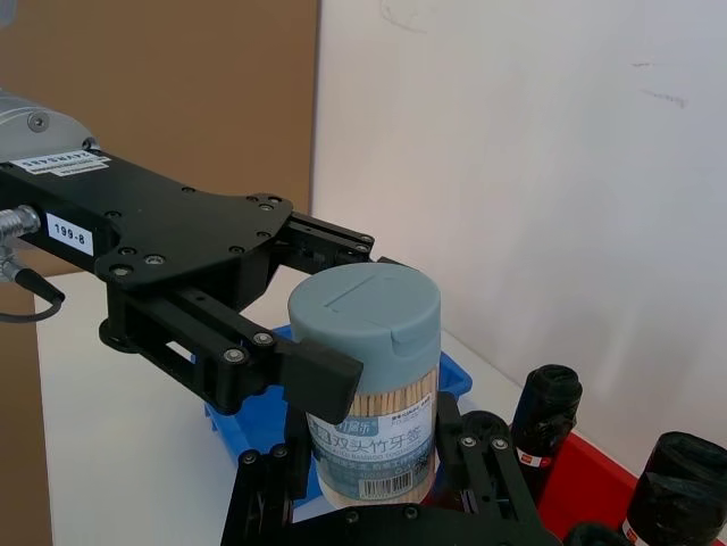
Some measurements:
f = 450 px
1. Measure the spot at x=332, y=251 to the spot at x=110, y=330, straight line. Use inches.
3.3 inches.
2. Measure the spot at x=300, y=506 to the spot at x=166, y=126, straight line. Use inches.
23.2 inches.
3. Measure the spot at x=506, y=122 to the spot at x=247, y=149, straight line. Use inches.
18.2 inches.
4. What's the camera's distance to the spot at x=110, y=330, in inches?
4.9 inches.
